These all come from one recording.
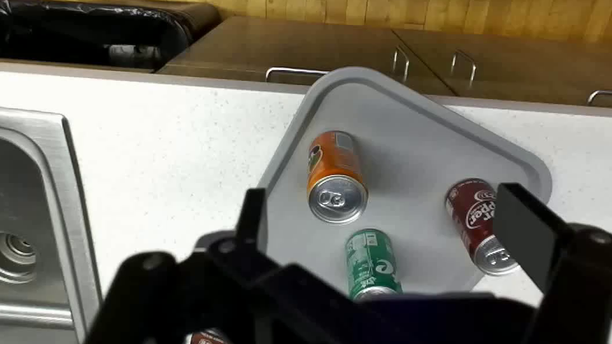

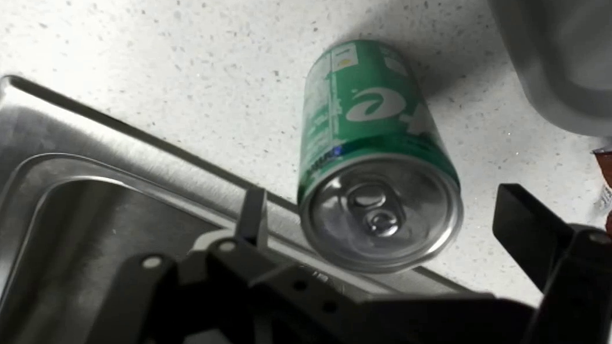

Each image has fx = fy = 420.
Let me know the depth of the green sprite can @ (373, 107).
149 mm
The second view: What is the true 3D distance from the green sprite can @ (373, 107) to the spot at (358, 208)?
36 mm
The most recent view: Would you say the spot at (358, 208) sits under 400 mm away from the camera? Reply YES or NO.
YES
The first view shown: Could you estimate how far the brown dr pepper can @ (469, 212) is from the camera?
443 mm
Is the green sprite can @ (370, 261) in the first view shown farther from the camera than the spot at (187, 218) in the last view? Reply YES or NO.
YES
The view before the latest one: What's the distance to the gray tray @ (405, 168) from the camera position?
490 mm
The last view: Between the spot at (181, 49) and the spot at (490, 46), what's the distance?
158 mm
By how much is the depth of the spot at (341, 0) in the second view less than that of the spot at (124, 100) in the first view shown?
261 mm
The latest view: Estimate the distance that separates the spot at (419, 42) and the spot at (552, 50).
65 mm
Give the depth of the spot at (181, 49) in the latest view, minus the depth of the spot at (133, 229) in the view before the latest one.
-324 mm
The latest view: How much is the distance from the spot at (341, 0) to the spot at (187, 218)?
180 mm
